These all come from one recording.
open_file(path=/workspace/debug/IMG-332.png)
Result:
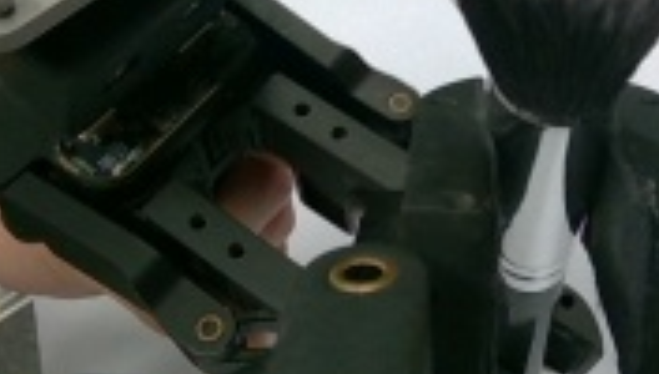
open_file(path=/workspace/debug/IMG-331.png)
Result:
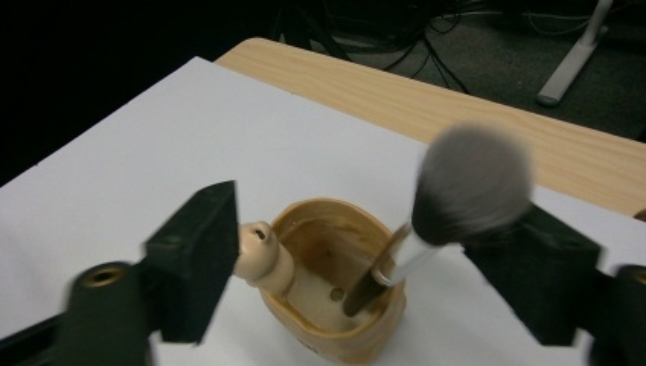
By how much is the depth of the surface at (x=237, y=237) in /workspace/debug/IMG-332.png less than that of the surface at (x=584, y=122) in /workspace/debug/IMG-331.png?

36.1 in

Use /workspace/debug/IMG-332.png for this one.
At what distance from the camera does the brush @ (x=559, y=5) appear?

2.7 in

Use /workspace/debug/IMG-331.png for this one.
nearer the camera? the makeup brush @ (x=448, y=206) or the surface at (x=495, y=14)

The makeup brush @ (x=448, y=206)

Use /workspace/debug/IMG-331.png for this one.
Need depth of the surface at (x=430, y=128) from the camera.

13.0 in

